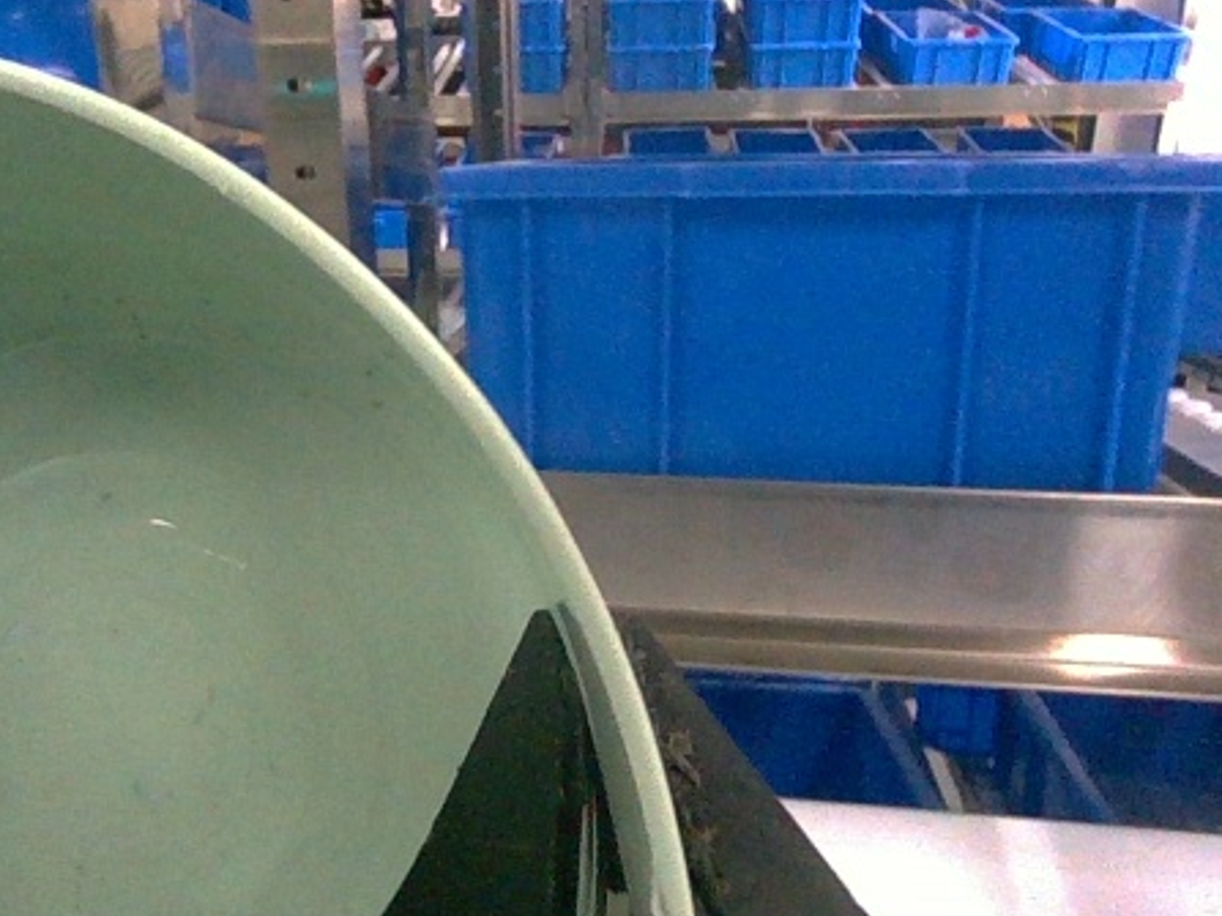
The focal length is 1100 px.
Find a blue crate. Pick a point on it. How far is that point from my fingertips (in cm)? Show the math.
Where the fingertips would meet: pixel (585, 648), depth ≈ 10.1 cm
Blue crate: pixel (1010, 293), depth ≈ 48.8 cm
Ahead = object depth - fingertip depth = 48.8 - 10.1 = 38.7 cm
Right of the fingertips ≈ 22.5 cm
Down from the fingertips ≈ -7.1 cm
Straight-line distance = √(ahead² + right² + down²) = √(38.7² + 22.5² + (-7.1)²) = 45.3 cm
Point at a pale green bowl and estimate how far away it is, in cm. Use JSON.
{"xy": [75, 570], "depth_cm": 11.4}
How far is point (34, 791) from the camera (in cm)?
11.5
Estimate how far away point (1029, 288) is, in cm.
48.5
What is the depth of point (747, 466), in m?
0.532
